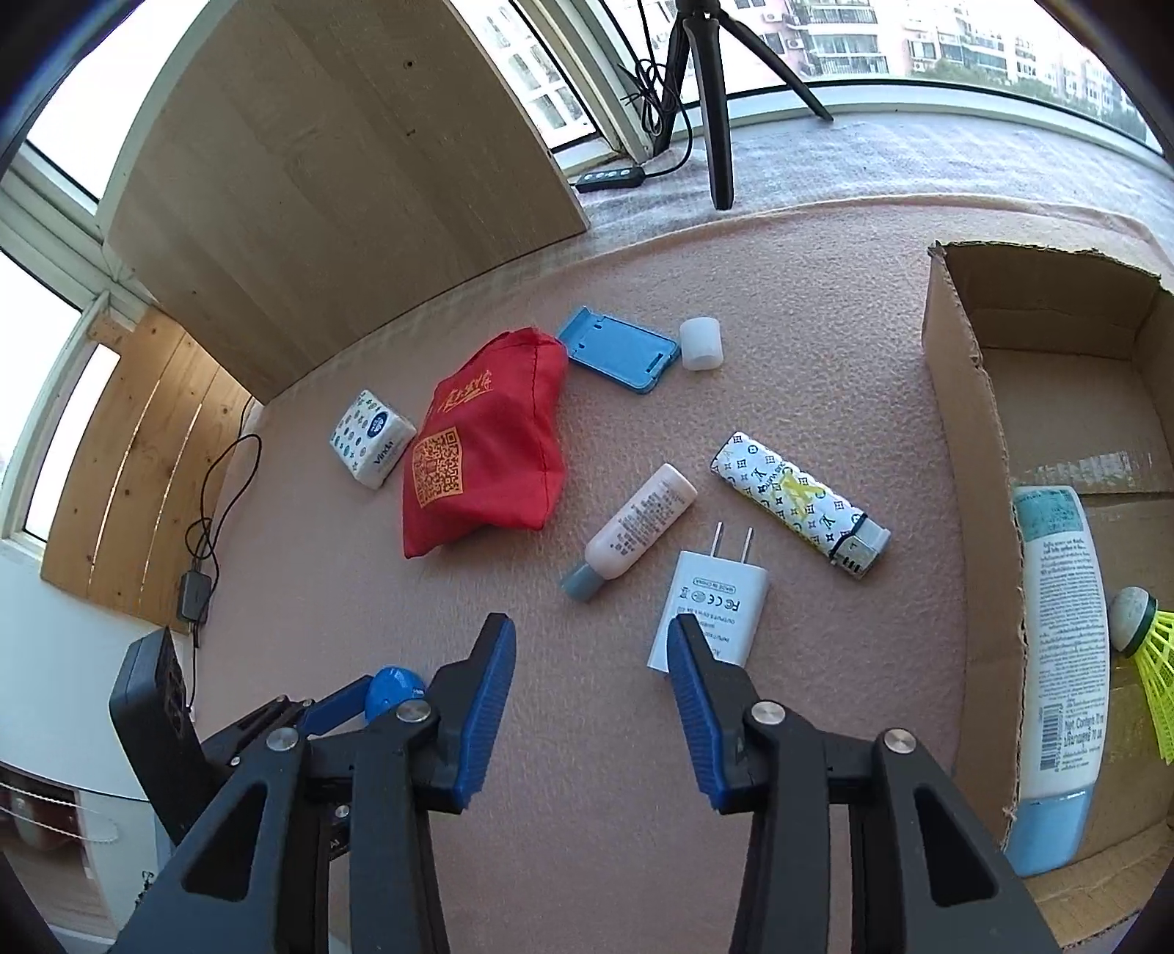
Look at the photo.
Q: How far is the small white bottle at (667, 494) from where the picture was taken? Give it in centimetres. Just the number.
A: 18.6
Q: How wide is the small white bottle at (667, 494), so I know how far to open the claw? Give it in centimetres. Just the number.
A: 2.0
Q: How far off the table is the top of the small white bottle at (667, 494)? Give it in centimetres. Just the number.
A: 2.0
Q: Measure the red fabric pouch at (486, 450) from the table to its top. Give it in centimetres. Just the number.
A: 4.9
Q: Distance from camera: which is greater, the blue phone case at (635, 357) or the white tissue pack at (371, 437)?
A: white tissue pack
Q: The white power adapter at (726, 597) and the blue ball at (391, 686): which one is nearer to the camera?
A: white power adapter
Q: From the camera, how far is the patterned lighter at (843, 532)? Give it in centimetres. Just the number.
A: 15.5
